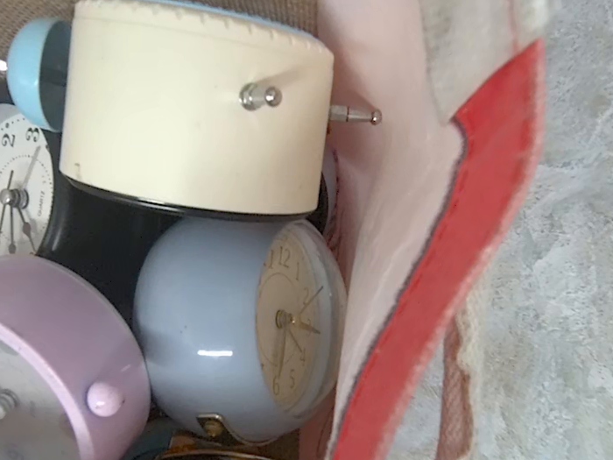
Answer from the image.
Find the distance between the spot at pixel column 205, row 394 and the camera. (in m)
I'd say 0.200 m.
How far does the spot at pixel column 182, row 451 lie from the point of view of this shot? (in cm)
Roughly 21.3 cm.
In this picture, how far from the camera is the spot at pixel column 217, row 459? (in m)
Around 0.216 m.
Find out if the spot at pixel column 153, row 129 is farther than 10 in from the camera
No
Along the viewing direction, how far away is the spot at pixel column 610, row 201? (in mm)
The camera is 335 mm from the spot at pixel column 610, row 201.
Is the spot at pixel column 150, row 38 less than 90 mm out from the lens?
No
